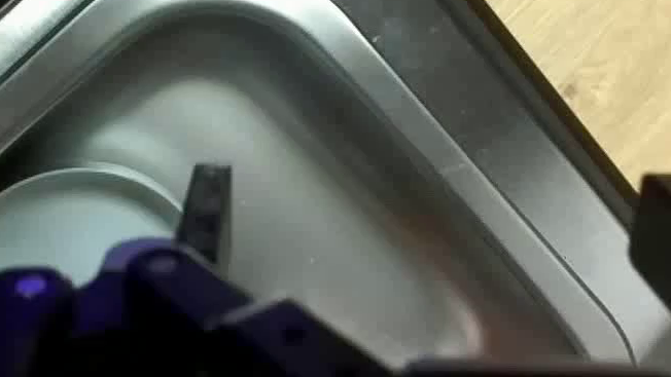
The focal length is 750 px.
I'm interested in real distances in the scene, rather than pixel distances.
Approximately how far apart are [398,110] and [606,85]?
0.513ft

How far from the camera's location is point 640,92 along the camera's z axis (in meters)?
0.535

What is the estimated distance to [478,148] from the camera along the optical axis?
1.653 feet

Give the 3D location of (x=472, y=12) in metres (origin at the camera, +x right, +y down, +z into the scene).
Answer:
(0.092, -0.119, 0.508)

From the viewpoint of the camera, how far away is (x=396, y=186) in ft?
1.966

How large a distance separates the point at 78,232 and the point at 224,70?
16.4 cm

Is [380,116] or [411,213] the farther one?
[411,213]

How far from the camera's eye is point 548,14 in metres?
0.505

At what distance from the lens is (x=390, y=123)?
1.557 feet

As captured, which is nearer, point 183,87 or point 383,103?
point 383,103

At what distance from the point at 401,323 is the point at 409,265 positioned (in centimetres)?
4.9

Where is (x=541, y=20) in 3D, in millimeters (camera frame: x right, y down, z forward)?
(136, -113, 505)

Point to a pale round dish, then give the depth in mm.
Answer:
(54,228), 548 mm

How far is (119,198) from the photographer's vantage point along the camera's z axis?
56.1 centimetres

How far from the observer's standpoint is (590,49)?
51.7cm

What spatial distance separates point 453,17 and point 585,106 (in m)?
0.111

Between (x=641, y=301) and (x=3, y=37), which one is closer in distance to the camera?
(x=3, y=37)

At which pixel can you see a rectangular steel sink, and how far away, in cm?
(311,218), 60.5 cm

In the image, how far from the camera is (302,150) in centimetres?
59.1
